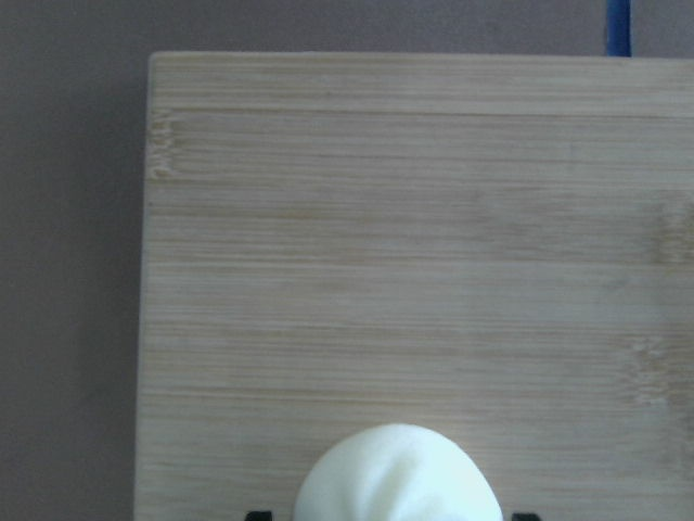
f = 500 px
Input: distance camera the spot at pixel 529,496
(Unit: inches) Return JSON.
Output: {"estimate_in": 6.3}
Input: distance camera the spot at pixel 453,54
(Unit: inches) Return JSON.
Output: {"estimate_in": 6.5}
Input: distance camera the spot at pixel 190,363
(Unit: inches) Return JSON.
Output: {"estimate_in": 6.4}
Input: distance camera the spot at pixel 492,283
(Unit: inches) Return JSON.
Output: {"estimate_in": 6.4}
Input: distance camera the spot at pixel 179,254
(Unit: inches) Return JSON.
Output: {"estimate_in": 6.5}
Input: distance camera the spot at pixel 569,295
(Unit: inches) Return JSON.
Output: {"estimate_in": 6.4}
